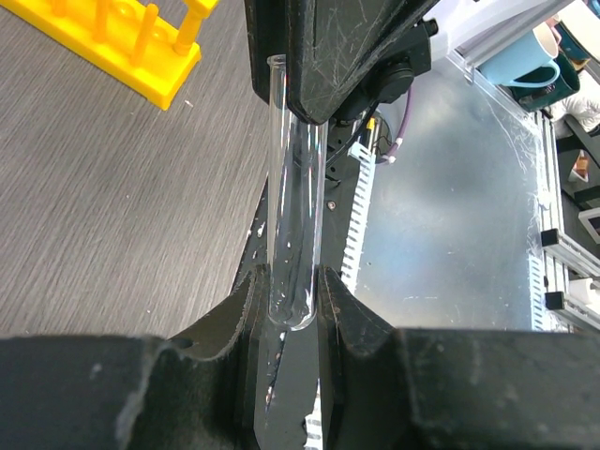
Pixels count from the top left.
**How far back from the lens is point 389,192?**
Approximately 0.462 m.

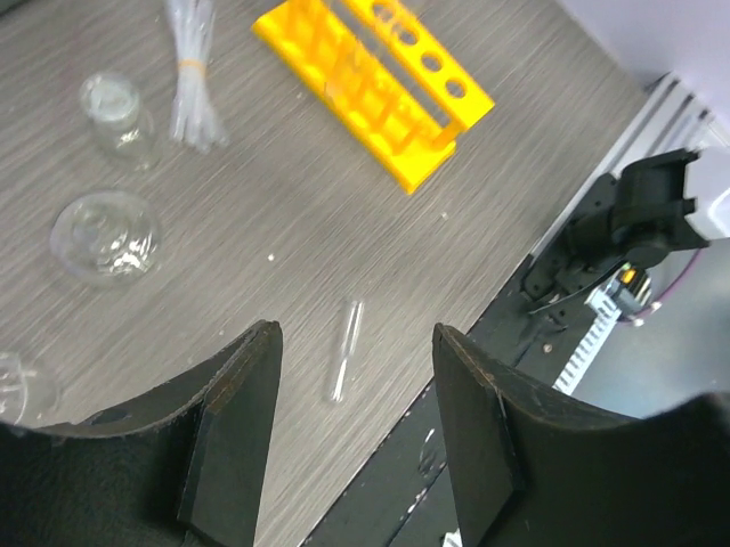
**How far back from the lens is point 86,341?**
Approximately 0.361 m.

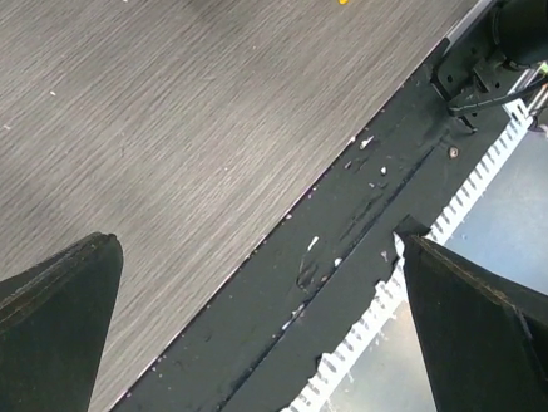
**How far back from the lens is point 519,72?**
Approximately 0.457 m.

